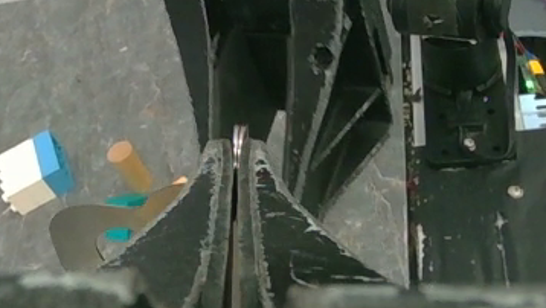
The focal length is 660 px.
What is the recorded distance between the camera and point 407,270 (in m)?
0.50

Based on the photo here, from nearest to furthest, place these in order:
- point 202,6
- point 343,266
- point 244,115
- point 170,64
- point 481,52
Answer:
point 343,266, point 202,6, point 244,115, point 481,52, point 170,64

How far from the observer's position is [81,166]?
2.186 feet

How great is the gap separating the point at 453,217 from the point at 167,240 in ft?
1.49

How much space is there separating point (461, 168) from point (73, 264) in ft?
1.10

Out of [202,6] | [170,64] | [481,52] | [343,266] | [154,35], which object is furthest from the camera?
[154,35]

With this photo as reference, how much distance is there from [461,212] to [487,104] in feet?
0.34

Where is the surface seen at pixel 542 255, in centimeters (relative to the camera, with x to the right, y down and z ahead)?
(18.7, 6.9, 47.8)

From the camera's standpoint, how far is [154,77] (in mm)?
726

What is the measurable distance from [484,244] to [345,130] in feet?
0.90

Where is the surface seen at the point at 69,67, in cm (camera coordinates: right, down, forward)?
(-24.7, -10.5, 78.2)

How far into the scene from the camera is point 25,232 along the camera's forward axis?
0.63 metres

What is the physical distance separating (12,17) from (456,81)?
633mm

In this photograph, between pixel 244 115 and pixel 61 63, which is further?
pixel 61 63

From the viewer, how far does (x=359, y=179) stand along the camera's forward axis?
0.56 metres

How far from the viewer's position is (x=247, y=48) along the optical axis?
276 millimetres

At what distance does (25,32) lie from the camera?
2.833 ft

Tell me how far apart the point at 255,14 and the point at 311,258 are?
18.7cm

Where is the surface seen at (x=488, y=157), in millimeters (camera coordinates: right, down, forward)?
(169, 2, 531)

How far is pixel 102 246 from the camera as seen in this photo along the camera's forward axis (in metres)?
0.59

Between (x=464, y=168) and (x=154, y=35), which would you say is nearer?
(x=464, y=168)

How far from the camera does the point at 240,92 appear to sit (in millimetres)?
272
